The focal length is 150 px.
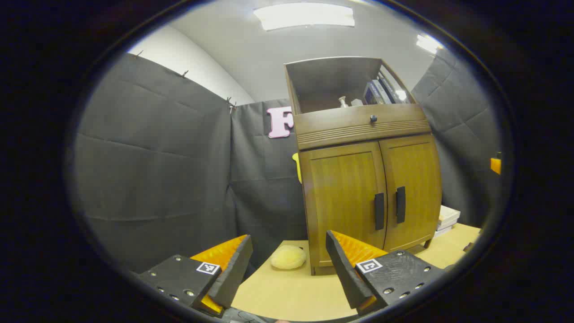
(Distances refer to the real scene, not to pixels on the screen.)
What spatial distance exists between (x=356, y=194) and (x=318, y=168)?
0.140 metres

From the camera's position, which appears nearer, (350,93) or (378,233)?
(378,233)

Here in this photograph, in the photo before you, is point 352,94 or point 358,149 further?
point 352,94

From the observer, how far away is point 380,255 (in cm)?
7.1

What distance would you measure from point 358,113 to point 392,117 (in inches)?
4.97

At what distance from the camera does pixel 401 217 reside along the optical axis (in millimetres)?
296

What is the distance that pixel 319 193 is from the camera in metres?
0.392

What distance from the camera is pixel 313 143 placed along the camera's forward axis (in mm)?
420

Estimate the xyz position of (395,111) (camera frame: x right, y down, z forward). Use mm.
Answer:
(387, -209, 370)

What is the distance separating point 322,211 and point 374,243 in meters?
0.221

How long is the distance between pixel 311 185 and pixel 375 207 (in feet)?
0.671

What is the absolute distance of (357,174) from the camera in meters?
0.374

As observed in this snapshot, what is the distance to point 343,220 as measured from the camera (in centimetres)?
36.0

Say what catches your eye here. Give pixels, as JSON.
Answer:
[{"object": "wooden tabletop", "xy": [287, 291]}]

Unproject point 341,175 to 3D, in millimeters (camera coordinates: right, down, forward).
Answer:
(154, 40, 386)

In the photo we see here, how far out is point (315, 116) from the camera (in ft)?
1.436

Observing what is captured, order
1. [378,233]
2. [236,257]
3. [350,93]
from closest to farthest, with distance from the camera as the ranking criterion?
[236,257] → [378,233] → [350,93]

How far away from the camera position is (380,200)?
12.80 inches
